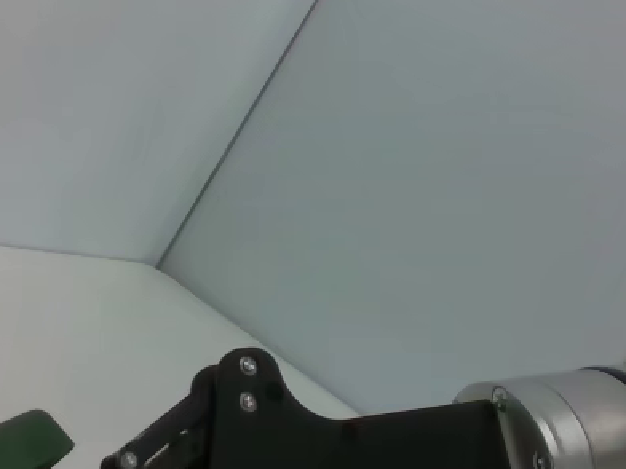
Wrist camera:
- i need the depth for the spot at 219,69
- approx. 79.1 cm
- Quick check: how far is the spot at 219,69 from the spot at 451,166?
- approx. 20.8 cm
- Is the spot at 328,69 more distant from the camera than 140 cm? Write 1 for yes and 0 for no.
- 0
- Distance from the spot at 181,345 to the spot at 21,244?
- approx. 13.7 cm
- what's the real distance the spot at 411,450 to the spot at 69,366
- approx. 33.9 cm
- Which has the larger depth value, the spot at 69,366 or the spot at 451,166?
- the spot at 451,166
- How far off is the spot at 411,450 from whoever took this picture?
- approx. 25.9 cm
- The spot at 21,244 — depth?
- approx. 69.4 cm
